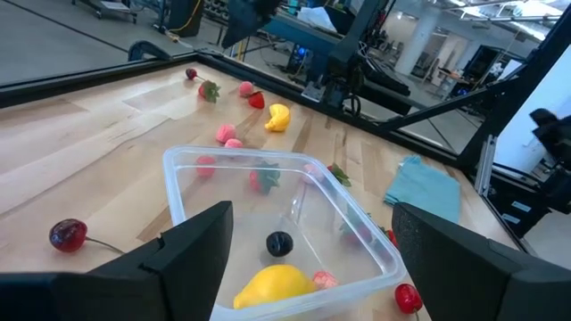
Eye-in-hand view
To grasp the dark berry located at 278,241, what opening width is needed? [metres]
0.027 m.
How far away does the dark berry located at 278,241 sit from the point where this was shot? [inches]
11.3 in.
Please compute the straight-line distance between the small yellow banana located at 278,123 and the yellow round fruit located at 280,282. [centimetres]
37.0 cm.
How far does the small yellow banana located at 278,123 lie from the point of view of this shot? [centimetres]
54.0 cm.
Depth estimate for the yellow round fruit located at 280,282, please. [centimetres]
20.7 cm.
